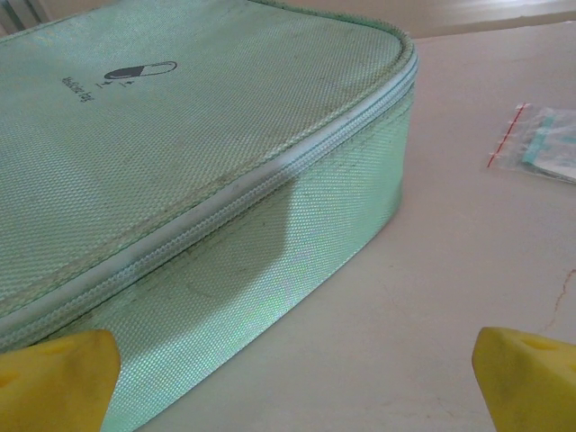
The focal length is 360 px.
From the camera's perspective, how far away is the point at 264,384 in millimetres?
157

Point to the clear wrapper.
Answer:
(544, 148)

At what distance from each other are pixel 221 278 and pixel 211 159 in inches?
1.82

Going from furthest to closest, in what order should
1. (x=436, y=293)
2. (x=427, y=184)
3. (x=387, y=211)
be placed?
(x=427, y=184)
(x=387, y=211)
(x=436, y=293)

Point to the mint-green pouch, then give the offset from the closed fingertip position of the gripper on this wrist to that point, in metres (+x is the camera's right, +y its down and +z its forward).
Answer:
[180,135], offset (-0.044, -0.067, 0.046)

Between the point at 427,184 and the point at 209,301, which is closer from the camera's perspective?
the point at 209,301

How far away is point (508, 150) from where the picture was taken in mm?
238

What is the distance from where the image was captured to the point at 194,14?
0.797ft

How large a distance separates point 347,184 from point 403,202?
72 mm

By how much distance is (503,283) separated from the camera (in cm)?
17.5

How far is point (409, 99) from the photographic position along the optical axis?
0.165m

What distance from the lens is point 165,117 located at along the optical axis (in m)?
0.152

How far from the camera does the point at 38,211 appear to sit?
4.64 inches

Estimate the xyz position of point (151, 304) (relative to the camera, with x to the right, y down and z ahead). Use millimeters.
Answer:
(-47, 31, 121)

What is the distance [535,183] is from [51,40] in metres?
0.334

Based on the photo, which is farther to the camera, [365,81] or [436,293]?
[436,293]

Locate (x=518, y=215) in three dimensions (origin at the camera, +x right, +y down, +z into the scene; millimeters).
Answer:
(132, 0, 201)

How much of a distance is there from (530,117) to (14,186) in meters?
0.314

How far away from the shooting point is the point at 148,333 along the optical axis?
0.128 metres
